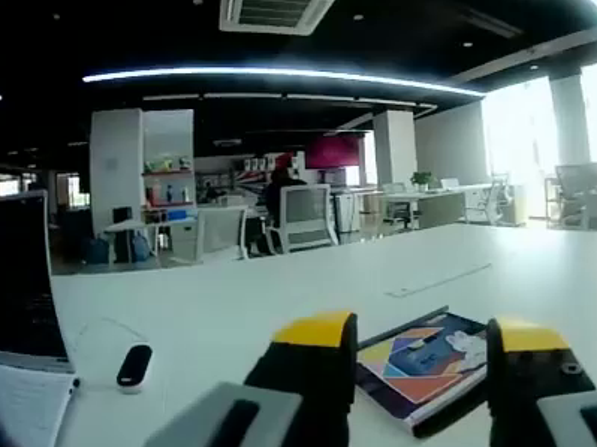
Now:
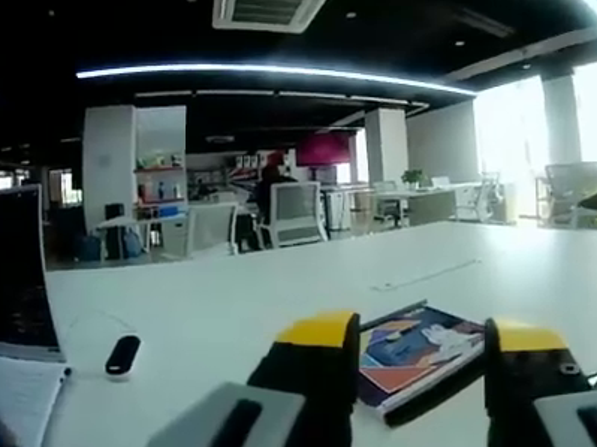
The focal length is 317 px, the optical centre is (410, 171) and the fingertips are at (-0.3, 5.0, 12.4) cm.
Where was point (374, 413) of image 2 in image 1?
[402, 425]
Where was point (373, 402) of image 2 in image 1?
[400, 414]
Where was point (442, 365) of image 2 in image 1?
[468, 374]
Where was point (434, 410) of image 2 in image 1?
[462, 419]
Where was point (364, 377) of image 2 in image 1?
[388, 387]
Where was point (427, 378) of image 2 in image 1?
[454, 388]
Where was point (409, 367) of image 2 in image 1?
[435, 376]
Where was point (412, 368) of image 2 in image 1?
[438, 377]
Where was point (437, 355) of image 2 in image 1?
[463, 363]
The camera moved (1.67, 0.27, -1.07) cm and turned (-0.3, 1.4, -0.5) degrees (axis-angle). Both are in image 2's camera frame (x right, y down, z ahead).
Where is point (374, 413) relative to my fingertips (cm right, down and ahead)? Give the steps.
Same point in image 1: (402, 425)
Lens distortion: too large to triangulate
Depth: about 24.5 cm
Right of the camera: about -3.6 cm
Down from the camera: about 24.1 cm
Offset = (right, down, depth) - fingertips = (-3.6, 24.1, 24.5) - (-0.3, 5.0, 12.4) = (-3.3, 19.1, 12.1) cm
Would the fingertips close on that exact spot? no
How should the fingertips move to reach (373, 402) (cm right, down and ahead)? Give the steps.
Same point in image 1: (400, 414)
Lens distortion: too large to triangulate
Depth: about 24.3 cm
Right of the camera: about -3.6 cm
Down from the camera: about 22.3 cm
Offset = (right, down, depth) - fingertips = (-3.6, 22.3, 24.3) - (-0.3, 5.0, 12.4) = (-3.3, 17.3, 11.9) cm
Would the fingertips close on that exact spot? no
